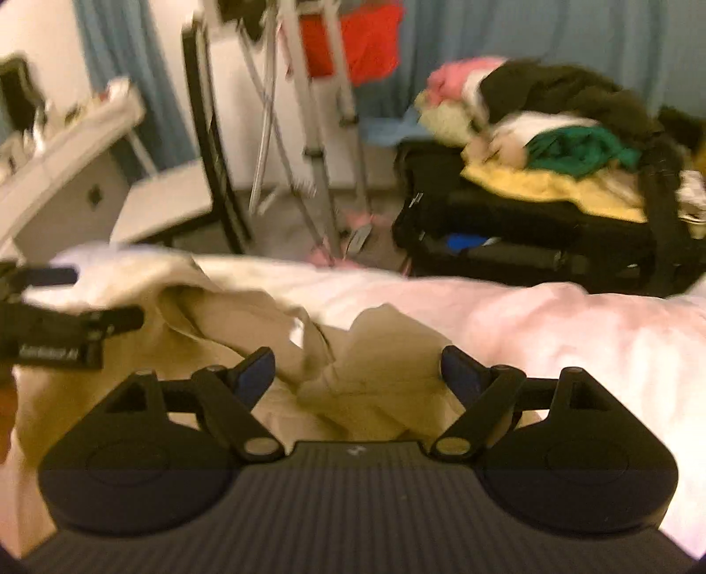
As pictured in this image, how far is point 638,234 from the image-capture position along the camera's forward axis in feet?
1.436

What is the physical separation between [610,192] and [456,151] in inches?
14.60

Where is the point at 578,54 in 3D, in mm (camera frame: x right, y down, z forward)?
(645, -651, 625)

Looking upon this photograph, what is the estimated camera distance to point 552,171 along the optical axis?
1.766ft

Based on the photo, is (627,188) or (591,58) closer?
(627,188)

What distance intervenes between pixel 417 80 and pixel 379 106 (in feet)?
0.545

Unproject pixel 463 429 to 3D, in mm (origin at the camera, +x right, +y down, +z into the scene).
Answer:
(22, 32, 61)

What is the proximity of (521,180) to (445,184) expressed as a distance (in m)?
0.163

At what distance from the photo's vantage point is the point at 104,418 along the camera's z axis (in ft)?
0.166

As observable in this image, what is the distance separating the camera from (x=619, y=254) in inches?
18.65

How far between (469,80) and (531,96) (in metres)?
0.199

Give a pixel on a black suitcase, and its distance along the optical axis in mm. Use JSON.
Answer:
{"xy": [507, 233], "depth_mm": 573}

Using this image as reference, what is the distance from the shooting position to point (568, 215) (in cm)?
49.7

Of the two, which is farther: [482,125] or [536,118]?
[482,125]

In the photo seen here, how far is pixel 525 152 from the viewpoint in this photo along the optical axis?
552 mm

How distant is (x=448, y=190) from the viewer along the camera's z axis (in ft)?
2.073

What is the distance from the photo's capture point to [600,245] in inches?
19.00

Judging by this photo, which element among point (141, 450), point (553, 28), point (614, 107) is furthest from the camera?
point (553, 28)
